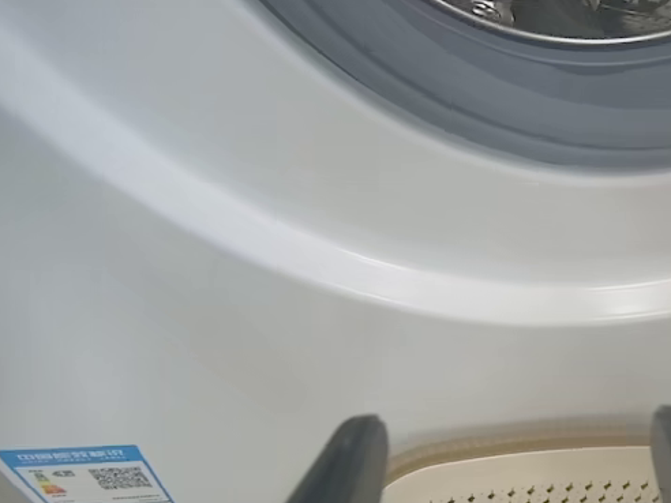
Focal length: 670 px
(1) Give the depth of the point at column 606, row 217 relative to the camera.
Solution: 0.279 meters
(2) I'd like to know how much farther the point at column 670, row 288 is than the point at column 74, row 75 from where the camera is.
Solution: 0.075 meters
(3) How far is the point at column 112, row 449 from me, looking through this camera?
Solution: 0.374 meters
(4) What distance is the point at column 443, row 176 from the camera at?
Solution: 0.261 meters
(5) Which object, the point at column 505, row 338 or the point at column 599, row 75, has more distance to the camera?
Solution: the point at column 505, row 338
